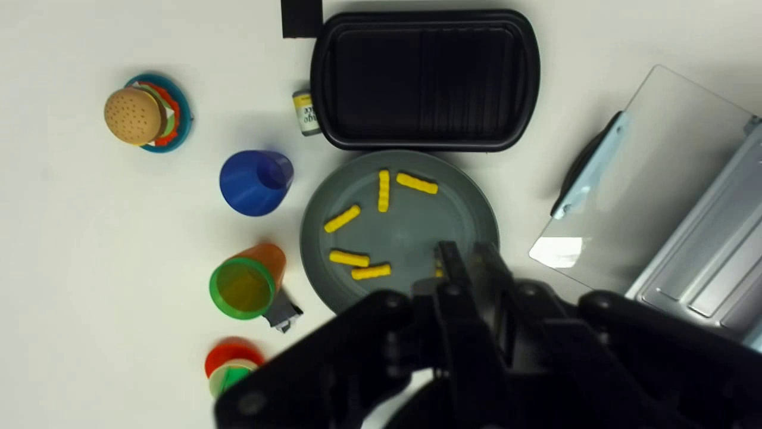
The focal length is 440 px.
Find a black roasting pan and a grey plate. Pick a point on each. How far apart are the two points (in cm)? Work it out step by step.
Black roasting pan: at (381, 78), depth: about 52.7 cm
Grey plate: at (417, 227), depth: about 57.2 cm
Difference across the image: about 18.7 cm
Depth difference = 57.2 - 52.7 = 4.5 cm
Total distance = sqrt(difference across the image^2 + depth difference^2) = sqrt(18.7^2 + 4.5^2) = 19.2 cm
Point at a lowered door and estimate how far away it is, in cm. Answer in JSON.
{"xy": [643, 185], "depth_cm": 53.2}
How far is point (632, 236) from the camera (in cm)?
55.2
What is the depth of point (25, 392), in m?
0.736
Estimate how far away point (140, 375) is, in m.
0.700
